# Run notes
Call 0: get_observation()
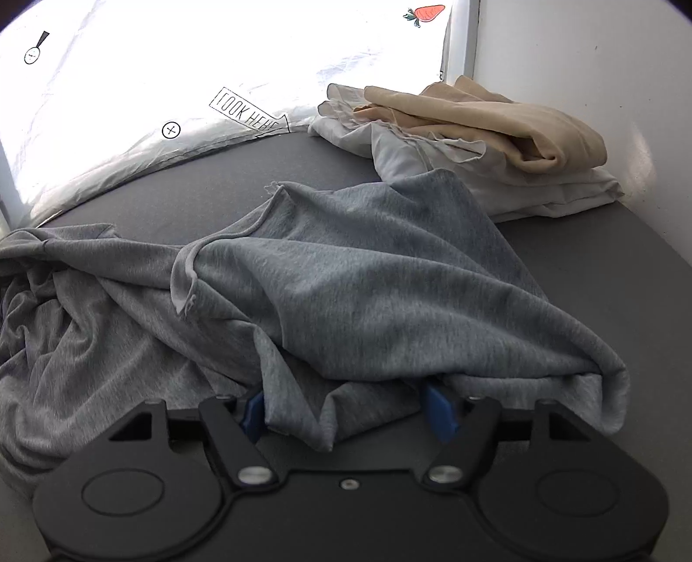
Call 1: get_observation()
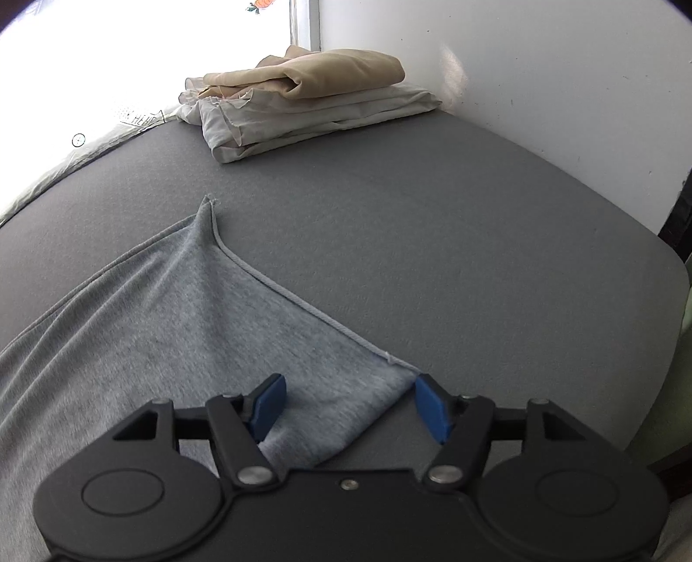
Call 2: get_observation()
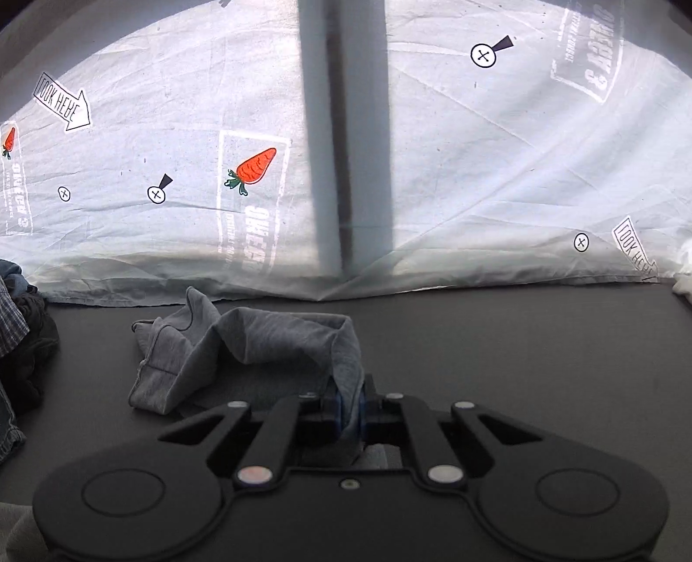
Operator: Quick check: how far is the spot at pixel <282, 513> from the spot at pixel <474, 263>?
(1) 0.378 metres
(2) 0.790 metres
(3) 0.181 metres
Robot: (1) 0.378 metres
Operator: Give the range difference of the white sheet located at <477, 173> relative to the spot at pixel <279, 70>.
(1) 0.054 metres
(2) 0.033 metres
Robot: (1) 0.054 metres
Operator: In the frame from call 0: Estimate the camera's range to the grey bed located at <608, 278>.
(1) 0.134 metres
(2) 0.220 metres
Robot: (2) 0.220 metres
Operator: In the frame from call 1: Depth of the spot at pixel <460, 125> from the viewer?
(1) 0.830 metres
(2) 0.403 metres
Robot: (2) 0.403 metres
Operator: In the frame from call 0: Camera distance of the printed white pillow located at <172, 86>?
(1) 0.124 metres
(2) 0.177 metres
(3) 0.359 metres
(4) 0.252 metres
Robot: (3) 0.359 metres
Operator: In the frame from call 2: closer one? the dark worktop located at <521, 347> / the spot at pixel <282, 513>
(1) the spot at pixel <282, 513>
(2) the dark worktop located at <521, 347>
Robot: (1) the spot at pixel <282, 513>
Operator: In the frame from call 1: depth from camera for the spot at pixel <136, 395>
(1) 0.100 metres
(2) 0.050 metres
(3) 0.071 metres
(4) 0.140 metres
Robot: (4) 0.140 metres
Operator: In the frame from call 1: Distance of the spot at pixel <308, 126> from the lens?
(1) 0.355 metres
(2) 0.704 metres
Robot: (1) 0.355 metres
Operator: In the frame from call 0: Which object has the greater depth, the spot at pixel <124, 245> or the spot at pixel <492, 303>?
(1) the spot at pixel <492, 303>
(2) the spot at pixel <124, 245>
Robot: (2) the spot at pixel <124, 245>
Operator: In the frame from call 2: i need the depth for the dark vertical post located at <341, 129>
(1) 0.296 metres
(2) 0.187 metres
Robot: (1) 0.296 metres
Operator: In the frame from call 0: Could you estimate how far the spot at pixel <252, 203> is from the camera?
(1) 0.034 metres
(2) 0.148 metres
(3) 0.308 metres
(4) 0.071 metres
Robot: (3) 0.308 metres
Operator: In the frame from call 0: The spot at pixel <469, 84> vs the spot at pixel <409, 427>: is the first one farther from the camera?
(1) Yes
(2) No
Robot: (1) Yes
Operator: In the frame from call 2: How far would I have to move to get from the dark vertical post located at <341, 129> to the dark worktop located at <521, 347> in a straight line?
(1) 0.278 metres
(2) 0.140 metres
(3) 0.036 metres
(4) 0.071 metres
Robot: (1) 0.278 metres
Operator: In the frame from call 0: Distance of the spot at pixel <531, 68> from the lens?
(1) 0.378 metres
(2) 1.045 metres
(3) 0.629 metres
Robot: (1) 0.378 metres
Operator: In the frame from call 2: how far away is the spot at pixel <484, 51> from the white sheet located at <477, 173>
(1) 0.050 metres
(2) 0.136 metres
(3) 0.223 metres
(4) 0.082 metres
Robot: (2) 0.136 metres
